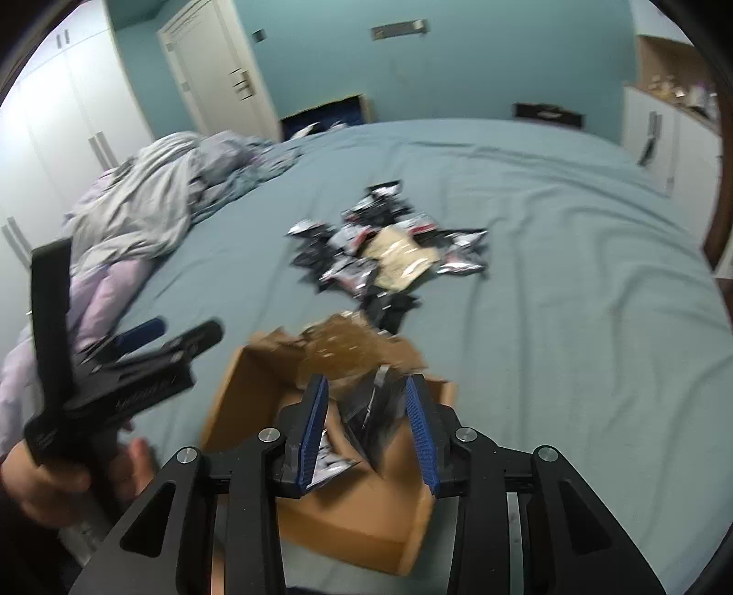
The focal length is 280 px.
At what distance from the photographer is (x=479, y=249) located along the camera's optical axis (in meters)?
0.347

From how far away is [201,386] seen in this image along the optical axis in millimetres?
309

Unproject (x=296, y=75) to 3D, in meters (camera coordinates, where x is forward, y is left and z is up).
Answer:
(1.410, 0.482, 1.612)

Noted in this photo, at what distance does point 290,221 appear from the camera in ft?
1.649

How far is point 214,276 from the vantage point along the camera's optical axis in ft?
1.484

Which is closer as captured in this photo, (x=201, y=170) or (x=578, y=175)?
(x=578, y=175)

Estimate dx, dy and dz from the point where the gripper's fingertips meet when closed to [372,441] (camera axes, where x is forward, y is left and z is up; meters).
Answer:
(0.018, -0.002, -0.038)

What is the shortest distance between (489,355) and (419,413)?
190 millimetres

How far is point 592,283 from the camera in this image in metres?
0.270

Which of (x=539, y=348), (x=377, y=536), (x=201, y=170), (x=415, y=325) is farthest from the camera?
(x=201, y=170)

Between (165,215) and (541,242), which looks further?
(165,215)

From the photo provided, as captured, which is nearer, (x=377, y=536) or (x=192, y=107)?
(x=377, y=536)

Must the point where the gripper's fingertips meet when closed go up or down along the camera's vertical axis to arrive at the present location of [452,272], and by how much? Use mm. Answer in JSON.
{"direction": "up", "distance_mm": 82}

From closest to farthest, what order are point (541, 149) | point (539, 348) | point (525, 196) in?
point (539, 348) → point (525, 196) → point (541, 149)

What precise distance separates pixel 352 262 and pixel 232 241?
1.031 feet

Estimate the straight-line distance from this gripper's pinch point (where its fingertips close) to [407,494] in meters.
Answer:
0.137

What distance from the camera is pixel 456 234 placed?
36.5cm

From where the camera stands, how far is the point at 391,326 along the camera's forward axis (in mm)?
305

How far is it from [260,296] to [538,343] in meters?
0.357

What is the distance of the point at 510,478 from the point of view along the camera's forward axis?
0.064 m

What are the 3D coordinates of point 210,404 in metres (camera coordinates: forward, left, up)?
(0.291, 0.187, -0.114)

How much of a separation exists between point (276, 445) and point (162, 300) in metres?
0.542

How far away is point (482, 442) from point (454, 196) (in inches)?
17.65

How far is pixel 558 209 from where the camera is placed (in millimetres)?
366

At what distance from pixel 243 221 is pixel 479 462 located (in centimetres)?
62.6

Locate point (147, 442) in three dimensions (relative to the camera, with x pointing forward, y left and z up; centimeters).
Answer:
(26.5, 29.6, -17.9)

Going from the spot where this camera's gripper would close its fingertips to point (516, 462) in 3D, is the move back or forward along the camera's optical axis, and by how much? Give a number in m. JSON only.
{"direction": "back", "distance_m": 0.061}
